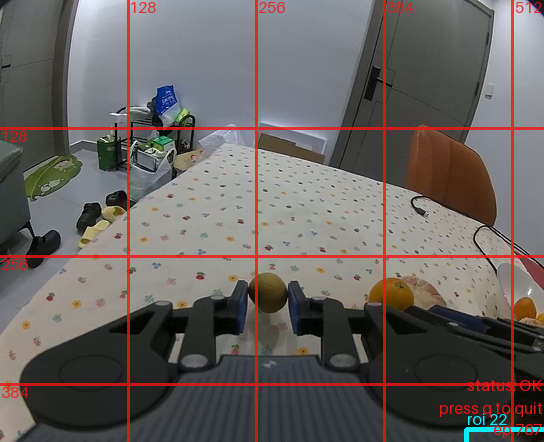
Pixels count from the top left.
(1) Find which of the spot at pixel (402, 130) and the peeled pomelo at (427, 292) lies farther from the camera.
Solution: the spot at pixel (402, 130)
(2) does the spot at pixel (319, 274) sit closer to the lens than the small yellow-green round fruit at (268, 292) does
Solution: nope
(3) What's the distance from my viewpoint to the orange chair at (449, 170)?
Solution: approx. 593 millimetres
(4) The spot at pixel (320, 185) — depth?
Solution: approx. 390 millimetres
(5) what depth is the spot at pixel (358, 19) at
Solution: approx. 1095 millimetres
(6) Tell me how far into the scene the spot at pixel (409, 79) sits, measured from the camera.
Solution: approx. 1222 millimetres
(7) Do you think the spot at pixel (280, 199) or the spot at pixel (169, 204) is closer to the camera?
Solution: the spot at pixel (169, 204)
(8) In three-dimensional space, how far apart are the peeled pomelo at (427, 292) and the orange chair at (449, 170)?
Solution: approx. 595 millimetres
